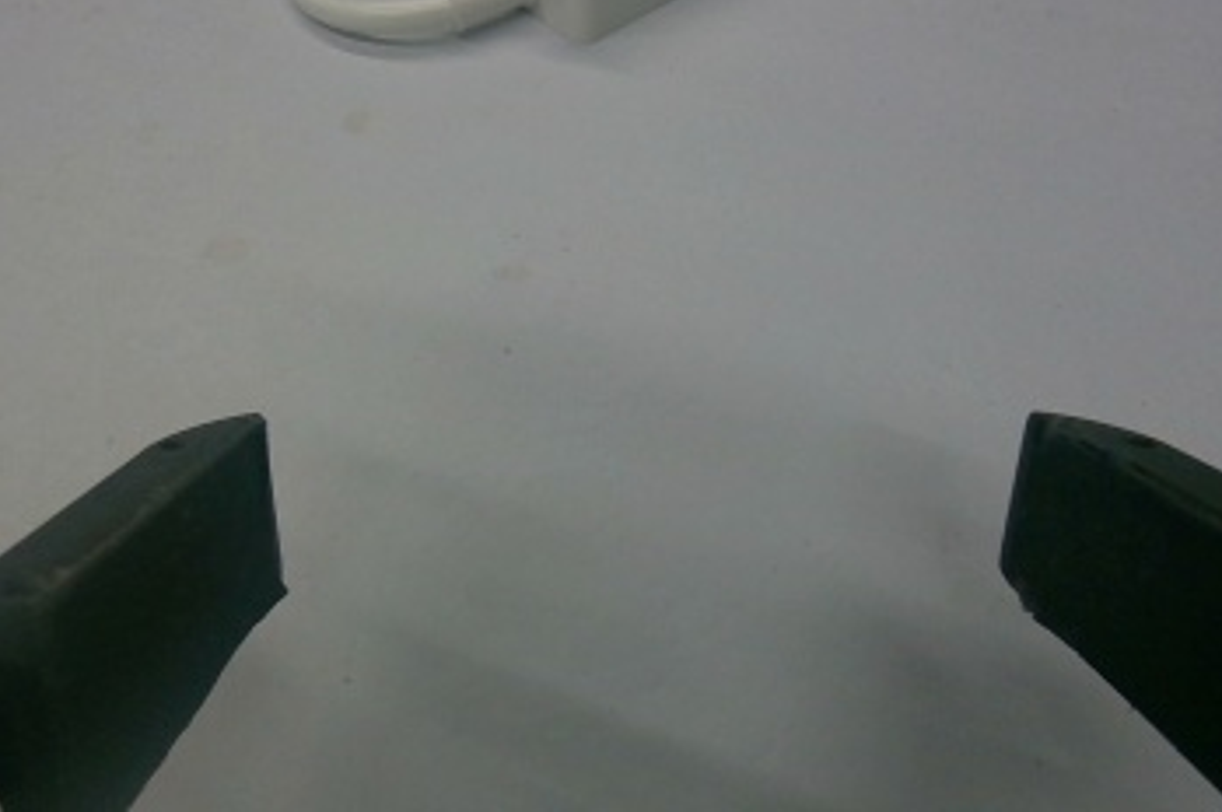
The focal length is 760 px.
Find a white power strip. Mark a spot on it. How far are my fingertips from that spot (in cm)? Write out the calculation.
Where the fingertips would meet: at (625, 449), depth ≈ 11.2 cm
White power strip: at (600, 12), depth ≈ 17.9 cm
Forward = object depth − fingertip depth = 17.9 − 11.2 = 6.7 cm
Right of the fingertips ≈ 0.0 cm
Down from the fingertips ≈ -9.9 cm
Total distance = √(forward² + right² + down²) = √(6.7² + 0.0² + (-9.9)²) = 12.0 cm
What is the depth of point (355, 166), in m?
0.166
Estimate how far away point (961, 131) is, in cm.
16.4
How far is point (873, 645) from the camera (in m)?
0.110
